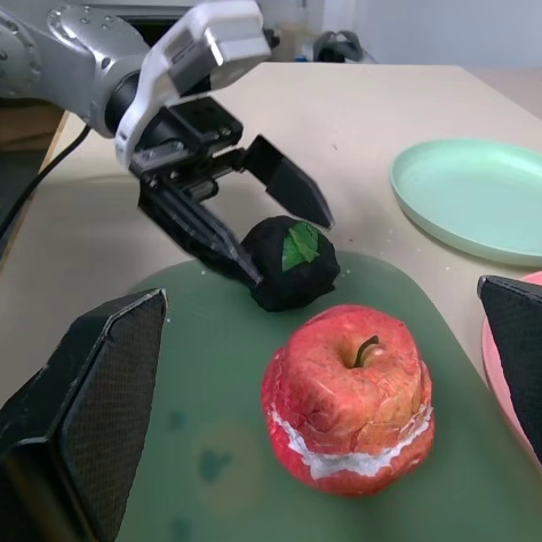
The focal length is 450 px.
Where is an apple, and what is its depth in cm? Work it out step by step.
Location: (347, 389)
Opposite edges: (308, 320), (385, 486)
Size in pixels = √((385 - 308)² + (486 - 320)²) = 183 px
Actual size ≈ 7.4 cm
Depth = focal length × actual size / size in pixels = 450 × 7.4 / 183 = 18.2 cm
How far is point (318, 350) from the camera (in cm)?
18.5
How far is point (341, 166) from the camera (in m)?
0.453
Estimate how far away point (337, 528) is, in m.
0.196
